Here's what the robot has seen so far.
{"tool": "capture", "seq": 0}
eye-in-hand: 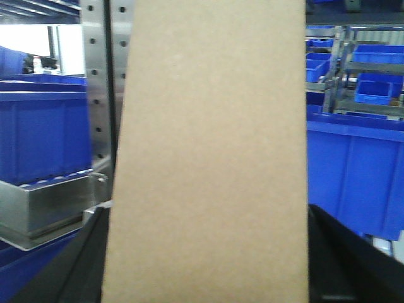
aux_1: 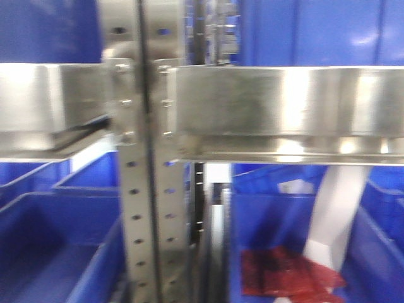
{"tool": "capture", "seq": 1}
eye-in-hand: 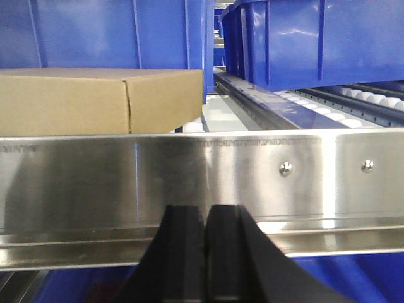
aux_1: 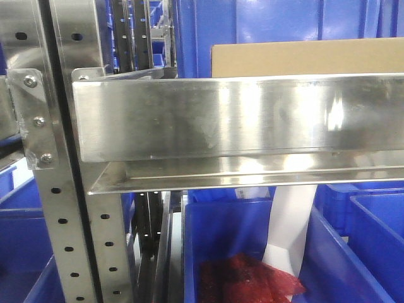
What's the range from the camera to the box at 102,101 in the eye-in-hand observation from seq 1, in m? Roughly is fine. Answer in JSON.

{"value_m": 0.23}

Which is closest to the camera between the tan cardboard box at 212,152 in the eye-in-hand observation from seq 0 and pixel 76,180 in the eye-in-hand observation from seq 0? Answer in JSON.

{"value": "tan cardboard box at 212,152 in the eye-in-hand observation from seq 0"}

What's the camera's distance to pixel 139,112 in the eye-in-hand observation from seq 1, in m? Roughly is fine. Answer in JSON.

{"value_m": 0.25}

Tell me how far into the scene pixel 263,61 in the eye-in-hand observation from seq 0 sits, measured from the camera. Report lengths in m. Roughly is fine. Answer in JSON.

{"value_m": 0.08}

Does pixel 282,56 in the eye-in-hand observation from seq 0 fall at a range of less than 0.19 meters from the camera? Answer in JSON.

{"value": true}

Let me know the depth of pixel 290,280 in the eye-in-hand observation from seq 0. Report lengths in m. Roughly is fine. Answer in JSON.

{"value_m": 0.07}

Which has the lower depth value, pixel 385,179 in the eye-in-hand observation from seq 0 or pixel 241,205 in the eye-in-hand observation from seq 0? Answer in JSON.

{"value": "pixel 241,205 in the eye-in-hand observation from seq 0"}

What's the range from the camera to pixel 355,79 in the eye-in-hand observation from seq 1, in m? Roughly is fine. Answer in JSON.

{"value_m": 0.61}

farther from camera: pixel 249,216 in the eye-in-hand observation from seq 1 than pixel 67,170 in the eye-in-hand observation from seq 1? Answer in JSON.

{"value": false}

